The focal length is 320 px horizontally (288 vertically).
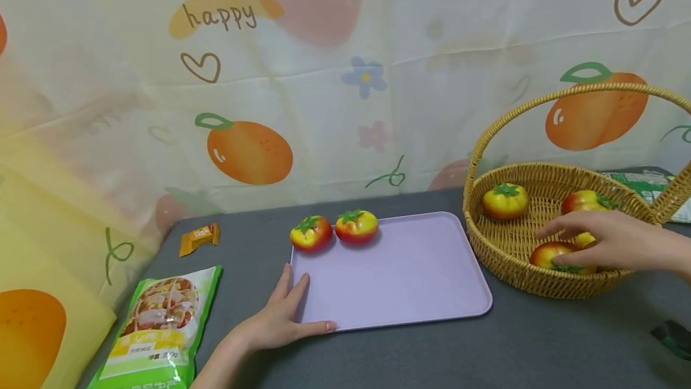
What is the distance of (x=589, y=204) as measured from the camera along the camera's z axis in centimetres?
48.5

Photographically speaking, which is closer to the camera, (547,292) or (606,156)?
(547,292)

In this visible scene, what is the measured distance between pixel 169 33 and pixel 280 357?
1.686 ft

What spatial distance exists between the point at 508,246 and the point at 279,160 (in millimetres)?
433

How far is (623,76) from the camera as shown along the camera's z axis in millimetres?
484

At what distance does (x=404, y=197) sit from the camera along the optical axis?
686 millimetres

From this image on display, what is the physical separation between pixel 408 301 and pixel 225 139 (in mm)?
432

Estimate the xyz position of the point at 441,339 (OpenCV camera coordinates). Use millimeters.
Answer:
(129, 214, 433)

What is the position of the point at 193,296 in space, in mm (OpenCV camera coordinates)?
(-237, 177, 525)

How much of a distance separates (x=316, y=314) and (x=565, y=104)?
1.810ft

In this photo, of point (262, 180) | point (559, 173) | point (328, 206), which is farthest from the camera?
point (328, 206)

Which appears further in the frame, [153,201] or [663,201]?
[153,201]

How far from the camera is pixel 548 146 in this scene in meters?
0.589

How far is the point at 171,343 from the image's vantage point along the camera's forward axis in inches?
18.45

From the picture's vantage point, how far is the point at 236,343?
1.263 feet

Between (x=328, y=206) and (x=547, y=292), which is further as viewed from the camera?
(x=328, y=206)

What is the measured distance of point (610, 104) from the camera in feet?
1.705

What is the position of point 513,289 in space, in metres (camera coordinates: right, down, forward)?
(0.244, 0.153, 0.465)

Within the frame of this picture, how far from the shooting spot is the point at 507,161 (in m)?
0.610

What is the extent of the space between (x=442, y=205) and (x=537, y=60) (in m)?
0.346

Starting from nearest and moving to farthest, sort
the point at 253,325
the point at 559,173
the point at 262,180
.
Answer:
the point at 253,325 < the point at 559,173 < the point at 262,180

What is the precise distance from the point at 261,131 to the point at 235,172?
12.8cm

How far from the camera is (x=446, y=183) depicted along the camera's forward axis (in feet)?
2.157
